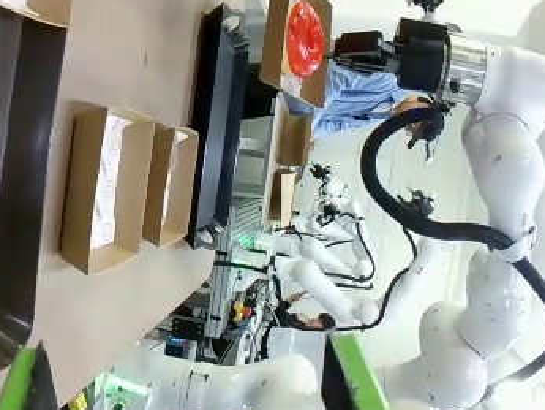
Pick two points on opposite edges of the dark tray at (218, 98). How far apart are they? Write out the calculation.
Actual span ≈ 40.6 cm
Opposite edges: (202, 245), (228, 7)
Apparent span = √((228 − 202)² + (245 − 7)²) = 239 px
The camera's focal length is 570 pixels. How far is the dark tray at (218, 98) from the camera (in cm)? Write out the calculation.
Depth = focal length × actual span ÷ apparent span = 570 × 40.6 ÷ 239 = 96.8 cm
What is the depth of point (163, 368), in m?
1.053
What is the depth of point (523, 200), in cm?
62.1
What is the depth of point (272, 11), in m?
0.637
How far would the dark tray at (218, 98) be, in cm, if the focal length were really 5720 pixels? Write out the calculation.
Depth = focal length × actual span ÷ apparent span = 5720 × 40.6 ÷ 239 = 971.7 cm
